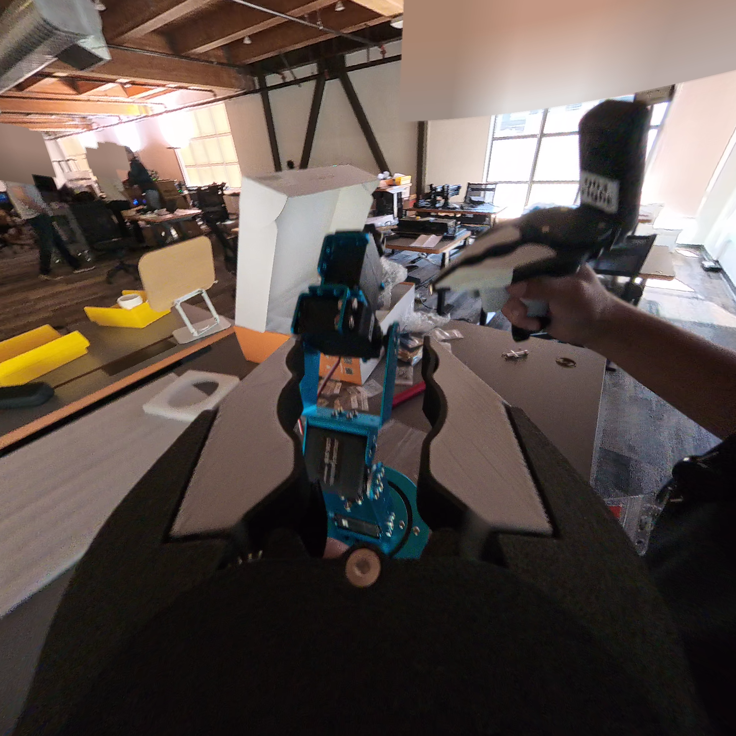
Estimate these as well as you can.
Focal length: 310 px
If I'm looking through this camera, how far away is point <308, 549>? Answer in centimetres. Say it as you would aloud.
twenty-seven centimetres
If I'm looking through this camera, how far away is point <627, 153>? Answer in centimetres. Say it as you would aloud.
twenty-two centimetres
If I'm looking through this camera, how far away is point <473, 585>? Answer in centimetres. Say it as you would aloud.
five centimetres
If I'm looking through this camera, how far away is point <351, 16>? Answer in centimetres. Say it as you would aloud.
four hundred thirty-five centimetres
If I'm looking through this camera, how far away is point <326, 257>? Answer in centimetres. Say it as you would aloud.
eighteen centimetres
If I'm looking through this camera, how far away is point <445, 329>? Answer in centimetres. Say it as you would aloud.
seventy-five centimetres
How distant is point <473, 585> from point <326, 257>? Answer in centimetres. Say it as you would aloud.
sixteen centimetres
